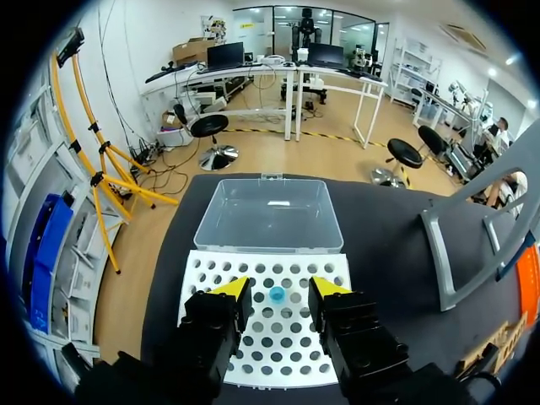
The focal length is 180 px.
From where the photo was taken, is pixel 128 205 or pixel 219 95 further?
pixel 219 95

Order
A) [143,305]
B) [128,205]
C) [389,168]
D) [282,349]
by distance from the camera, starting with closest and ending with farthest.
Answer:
[282,349] < [143,305] < [128,205] < [389,168]

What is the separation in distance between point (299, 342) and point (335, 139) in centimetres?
190.8

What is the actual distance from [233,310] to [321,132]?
1.983m

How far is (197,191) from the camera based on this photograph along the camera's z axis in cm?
26.1

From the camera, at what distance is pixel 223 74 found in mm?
1083

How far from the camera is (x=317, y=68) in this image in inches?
42.60

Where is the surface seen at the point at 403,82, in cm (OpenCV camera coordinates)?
(275.1, -284.7, 242.1)

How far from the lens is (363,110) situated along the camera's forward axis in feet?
7.502

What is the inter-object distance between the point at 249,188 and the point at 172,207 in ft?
4.081

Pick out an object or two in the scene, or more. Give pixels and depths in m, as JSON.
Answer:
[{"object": "white perforated tip box", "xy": [254, 338], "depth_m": 0.098}]

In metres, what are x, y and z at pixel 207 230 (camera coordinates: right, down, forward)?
(-0.072, 0.019, 0.169)

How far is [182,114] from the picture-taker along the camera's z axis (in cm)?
106.4

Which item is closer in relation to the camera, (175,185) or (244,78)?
(175,185)

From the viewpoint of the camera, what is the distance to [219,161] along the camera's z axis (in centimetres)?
145.2

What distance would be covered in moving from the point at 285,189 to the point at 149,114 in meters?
2.314

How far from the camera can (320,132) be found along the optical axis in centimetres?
177.7

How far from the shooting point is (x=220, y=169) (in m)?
1.438
